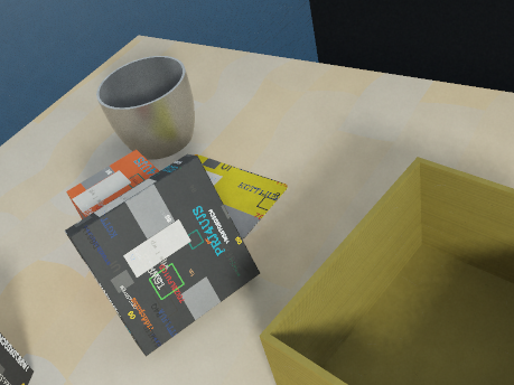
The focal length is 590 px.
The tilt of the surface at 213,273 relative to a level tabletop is 65°.
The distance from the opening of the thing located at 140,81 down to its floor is 51mm.
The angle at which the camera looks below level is 42°.
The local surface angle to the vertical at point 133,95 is 7°.
